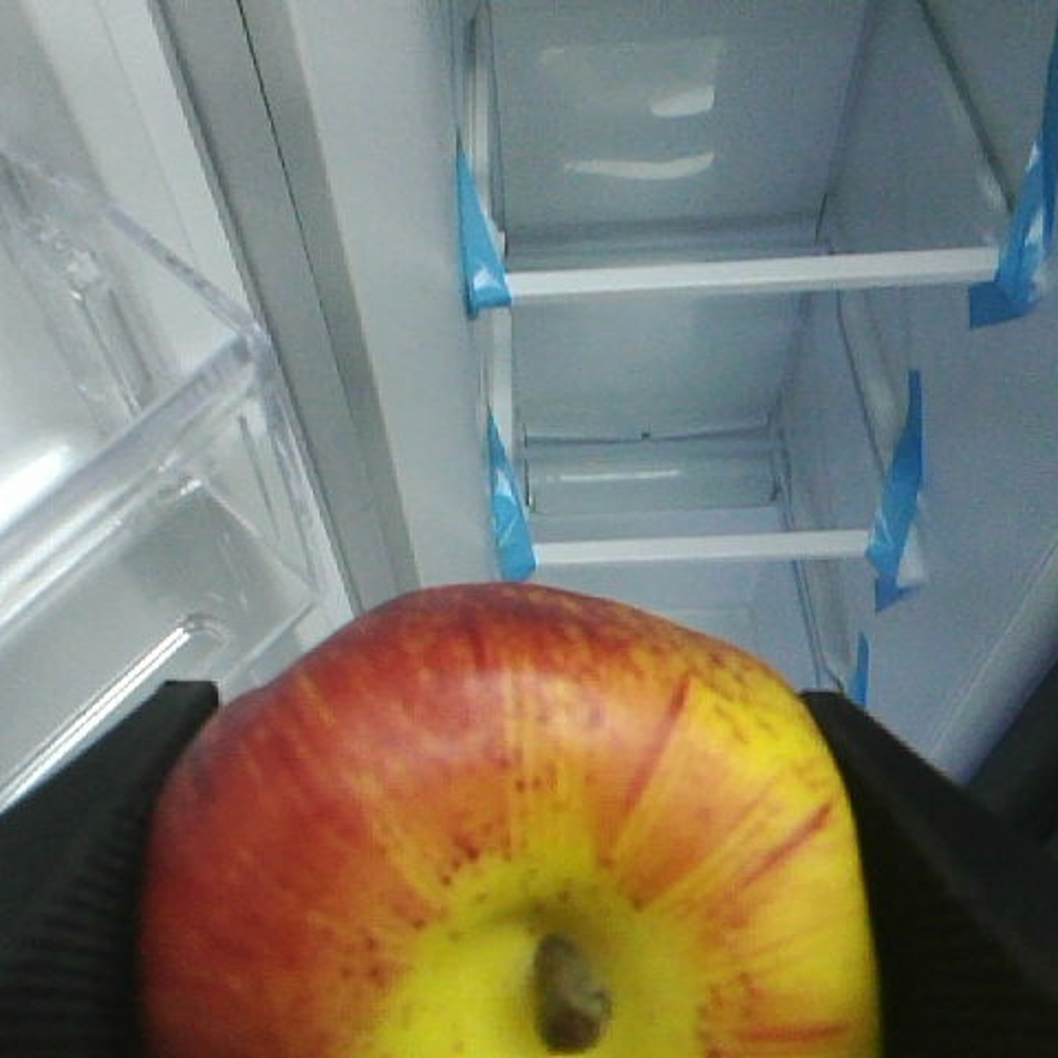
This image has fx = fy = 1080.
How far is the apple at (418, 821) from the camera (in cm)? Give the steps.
Actual span ≈ 5.9 cm
Opposite edges: (153, 821), (851, 821)
Span in pixels = 851 - 153 = 698 px
Depth = focal length × actual span / span in pixels = 1080 × 5.9 / 698 = 9.1 cm
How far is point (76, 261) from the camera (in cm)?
21.0
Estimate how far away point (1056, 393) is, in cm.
51.9
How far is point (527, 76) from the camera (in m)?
0.85
